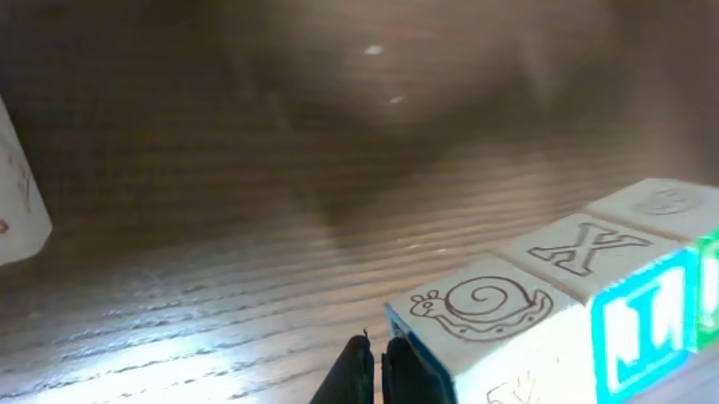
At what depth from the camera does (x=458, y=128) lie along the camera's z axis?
16.2 cm

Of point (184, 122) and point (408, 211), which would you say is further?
point (408, 211)

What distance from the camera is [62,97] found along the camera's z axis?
103mm

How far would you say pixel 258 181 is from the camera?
12.7cm

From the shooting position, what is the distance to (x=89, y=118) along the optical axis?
0.347 ft

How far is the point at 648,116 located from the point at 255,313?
0.740 feet

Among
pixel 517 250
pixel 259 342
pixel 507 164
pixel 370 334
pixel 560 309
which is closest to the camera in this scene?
pixel 560 309

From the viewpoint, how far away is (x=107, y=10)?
10.5 cm

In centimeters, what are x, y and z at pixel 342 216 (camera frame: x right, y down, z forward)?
(-0.5, 0.5, 14.2)

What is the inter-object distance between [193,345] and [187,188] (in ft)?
0.145

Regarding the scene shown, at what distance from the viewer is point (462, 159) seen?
16.5 cm

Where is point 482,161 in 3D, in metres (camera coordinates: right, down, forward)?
(0.049, -0.016, 0.170)

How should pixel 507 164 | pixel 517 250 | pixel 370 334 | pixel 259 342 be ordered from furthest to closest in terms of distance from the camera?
pixel 507 164 > pixel 370 334 > pixel 259 342 > pixel 517 250

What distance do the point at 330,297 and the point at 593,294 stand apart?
84mm

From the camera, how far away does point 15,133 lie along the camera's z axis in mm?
97

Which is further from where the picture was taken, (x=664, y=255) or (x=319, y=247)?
(x=319, y=247)

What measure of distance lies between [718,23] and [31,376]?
36.8cm

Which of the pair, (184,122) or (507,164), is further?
(507,164)

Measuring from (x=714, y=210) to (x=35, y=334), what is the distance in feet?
0.531

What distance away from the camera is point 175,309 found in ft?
0.394

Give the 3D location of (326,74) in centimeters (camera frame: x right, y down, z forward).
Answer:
(-1.0, -3.9, 13.4)

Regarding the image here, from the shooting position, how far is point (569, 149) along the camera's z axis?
0.645 ft

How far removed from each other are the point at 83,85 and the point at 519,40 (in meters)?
0.151
